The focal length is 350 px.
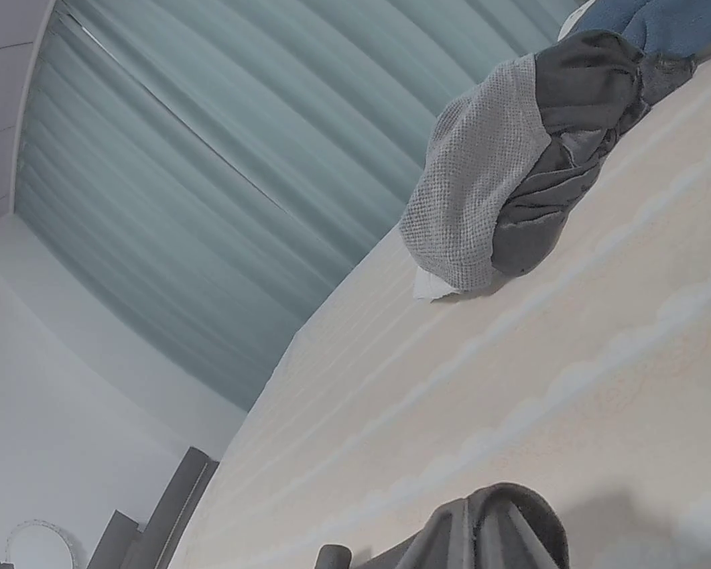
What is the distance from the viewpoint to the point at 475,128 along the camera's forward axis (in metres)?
0.241

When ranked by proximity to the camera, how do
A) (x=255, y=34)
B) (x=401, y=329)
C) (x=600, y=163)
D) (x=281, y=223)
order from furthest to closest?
(x=281, y=223) > (x=255, y=34) > (x=401, y=329) > (x=600, y=163)

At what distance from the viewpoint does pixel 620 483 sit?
0.249 feet

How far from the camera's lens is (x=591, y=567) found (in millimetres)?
66

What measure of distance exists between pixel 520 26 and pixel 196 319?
2.338m

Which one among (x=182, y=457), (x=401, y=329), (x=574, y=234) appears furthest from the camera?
(x=182, y=457)

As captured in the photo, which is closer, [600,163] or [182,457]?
[600,163]

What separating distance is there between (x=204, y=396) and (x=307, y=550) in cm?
265.0

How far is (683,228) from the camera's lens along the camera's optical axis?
115 millimetres

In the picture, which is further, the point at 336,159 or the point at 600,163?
the point at 336,159

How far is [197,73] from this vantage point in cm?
153.6

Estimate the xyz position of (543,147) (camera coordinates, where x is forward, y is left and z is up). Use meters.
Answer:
(0.241, -0.143, 0.114)

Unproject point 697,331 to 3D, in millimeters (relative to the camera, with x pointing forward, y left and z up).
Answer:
(82, -118, -14)

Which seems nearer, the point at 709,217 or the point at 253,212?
the point at 709,217

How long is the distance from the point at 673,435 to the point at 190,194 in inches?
82.39

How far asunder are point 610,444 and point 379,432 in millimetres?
187

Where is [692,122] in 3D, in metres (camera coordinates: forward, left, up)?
(0.153, -0.217, 0.123)

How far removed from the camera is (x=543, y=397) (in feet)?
0.435

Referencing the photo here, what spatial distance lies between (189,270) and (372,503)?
2.148 meters

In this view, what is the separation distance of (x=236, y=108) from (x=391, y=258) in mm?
1263

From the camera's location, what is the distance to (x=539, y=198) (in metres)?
0.230

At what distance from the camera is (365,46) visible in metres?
1.298

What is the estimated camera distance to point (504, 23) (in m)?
1.095
